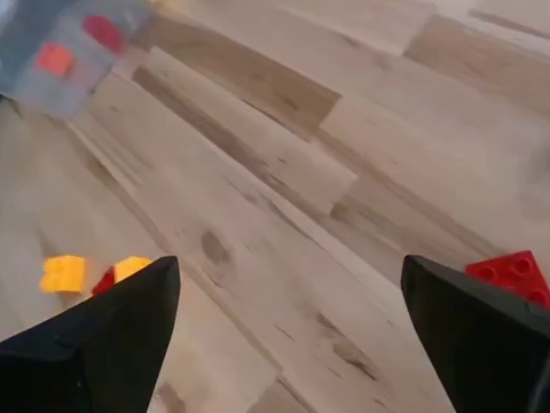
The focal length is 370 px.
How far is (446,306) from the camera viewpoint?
0.284ft

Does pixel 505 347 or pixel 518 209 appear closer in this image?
pixel 505 347

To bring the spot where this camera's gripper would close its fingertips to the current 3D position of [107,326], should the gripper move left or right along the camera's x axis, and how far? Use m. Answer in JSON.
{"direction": "left", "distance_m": 0.036}

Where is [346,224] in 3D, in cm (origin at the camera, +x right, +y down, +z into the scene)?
(4.8, 1.2, 25.4)

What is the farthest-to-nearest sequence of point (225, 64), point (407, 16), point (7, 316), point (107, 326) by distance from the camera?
1. point (7, 316)
2. point (225, 64)
3. point (407, 16)
4. point (107, 326)

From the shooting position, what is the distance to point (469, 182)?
9.03 inches

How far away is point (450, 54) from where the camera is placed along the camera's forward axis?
0.838 feet

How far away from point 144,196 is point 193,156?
60 mm

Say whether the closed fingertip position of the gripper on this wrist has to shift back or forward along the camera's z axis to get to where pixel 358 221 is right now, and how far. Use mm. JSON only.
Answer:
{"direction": "forward", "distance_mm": 141}

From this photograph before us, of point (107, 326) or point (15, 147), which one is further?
point (15, 147)

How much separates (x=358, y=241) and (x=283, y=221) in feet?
0.18

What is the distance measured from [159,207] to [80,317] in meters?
0.27

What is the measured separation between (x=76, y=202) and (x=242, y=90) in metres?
0.21

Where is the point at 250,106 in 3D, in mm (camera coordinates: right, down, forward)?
(-21, -85, 317)

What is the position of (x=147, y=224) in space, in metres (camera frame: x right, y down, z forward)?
(-0.115, 0.016, 0.330)

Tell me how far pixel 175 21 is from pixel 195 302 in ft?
0.96

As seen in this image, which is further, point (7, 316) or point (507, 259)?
point (7, 316)

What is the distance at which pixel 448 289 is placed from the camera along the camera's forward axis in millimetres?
85

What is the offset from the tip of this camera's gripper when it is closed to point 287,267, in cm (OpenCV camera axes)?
(0.2, 2.5, 15.3)

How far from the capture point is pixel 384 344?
22.4 centimetres

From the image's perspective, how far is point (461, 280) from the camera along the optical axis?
0.09m

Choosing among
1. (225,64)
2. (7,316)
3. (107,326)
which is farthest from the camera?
(7,316)

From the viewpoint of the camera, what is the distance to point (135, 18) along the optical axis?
0.39m

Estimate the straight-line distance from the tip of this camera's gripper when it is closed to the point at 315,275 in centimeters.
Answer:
14.8

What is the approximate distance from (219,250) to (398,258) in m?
0.13

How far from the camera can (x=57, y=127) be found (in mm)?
431

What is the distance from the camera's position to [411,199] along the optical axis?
0.24 meters
